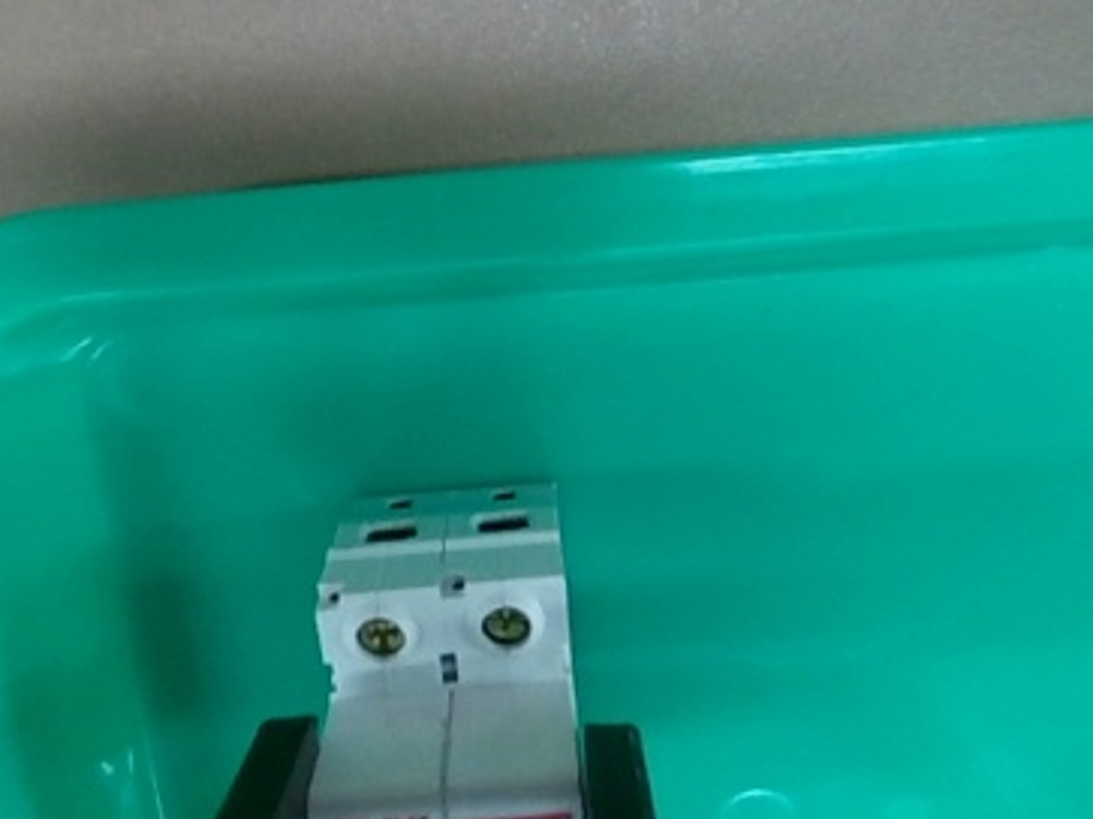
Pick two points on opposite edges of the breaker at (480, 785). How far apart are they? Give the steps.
Physical span: about 3.4 cm
Opposite edges: (311, 801), (581, 777)
Apparent span = sqrt((581 - 311)^2 + (801 - 777)^2) = 271 px
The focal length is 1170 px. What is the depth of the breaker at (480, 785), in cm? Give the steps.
Depth = focal length * physical span / apparent span = 1170 * 3.4 / 271 = 14.7 cm
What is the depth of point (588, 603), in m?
0.21
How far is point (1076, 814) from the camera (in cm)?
22.5
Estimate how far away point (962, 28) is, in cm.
18.5
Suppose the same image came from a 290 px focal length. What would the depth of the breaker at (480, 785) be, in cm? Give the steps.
Depth = focal length * physical span / apparent span = 290 * 3.4 / 271 = 3.6 cm
